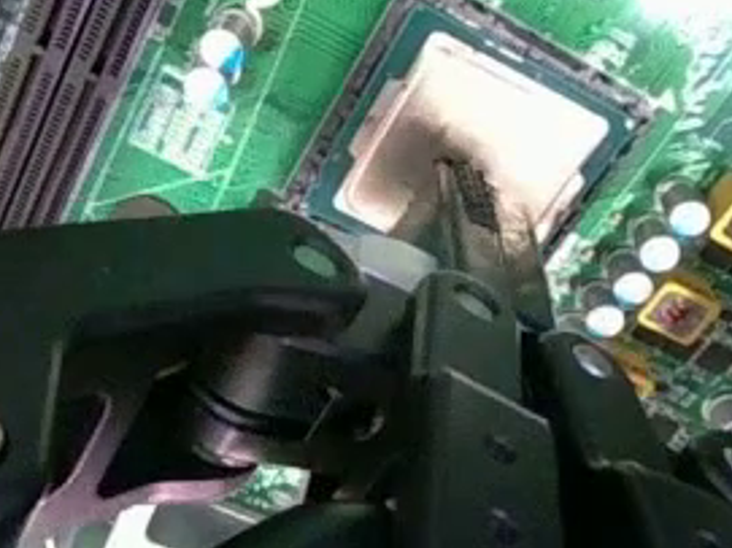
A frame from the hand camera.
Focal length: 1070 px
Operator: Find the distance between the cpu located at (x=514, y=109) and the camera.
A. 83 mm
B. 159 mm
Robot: B.
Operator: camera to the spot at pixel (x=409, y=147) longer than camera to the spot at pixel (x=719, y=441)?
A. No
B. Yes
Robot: B.
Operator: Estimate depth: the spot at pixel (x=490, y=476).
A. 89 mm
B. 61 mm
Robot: A.
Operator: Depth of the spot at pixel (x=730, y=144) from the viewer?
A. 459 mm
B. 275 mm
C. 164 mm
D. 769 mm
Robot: C.
